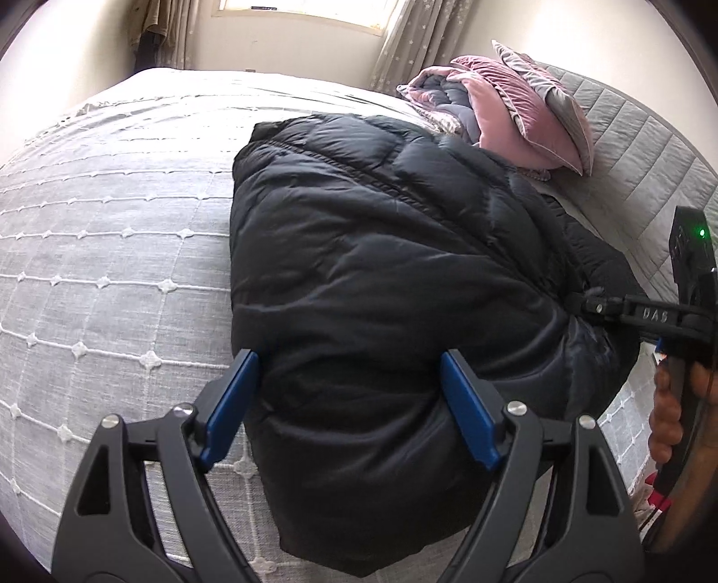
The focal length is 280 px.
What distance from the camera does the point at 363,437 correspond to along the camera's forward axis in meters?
0.096

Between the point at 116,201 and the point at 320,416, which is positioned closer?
the point at 320,416

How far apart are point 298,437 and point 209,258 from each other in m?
0.189

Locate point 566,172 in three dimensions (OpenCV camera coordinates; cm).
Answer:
(89.8, -47.1, 79.5)

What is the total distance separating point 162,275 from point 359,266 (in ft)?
0.588

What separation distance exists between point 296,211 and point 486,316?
0.114 meters

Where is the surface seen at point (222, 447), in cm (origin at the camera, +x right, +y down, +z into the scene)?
(-3.9, 5.0, 7.1)

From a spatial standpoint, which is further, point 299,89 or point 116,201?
point 299,89

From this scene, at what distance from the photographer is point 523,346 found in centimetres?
13.1

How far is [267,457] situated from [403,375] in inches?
2.69

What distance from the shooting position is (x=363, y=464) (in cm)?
8.9

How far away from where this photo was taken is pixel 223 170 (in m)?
0.339

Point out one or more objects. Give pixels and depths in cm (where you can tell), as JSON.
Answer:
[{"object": "folded duvet", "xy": [516, 103], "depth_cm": 62.8}, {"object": "grey bedspread", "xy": [112, 269], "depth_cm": 18.4}, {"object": "black puffer jacket", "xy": [382, 251], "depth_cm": 13.1}, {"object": "padded headboard", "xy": [637, 148]}]

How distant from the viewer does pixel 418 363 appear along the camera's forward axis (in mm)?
116

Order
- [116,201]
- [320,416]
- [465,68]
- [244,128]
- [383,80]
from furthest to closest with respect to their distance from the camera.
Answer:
[383,80], [465,68], [244,128], [116,201], [320,416]

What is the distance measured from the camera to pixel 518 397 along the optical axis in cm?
11.5

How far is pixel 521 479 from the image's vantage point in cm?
4.3

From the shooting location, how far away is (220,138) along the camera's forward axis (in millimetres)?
415
